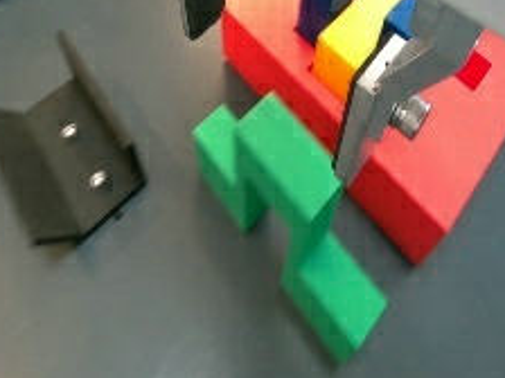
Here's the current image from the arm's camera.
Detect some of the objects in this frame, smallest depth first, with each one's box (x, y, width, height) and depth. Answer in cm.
1. green block: [237, 94, 106, 131], 19.4 cm
2. green block: [282, 234, 106, 128], 22.1 cm
3. green block: [192, 106, 74, 126], 26.8 cm

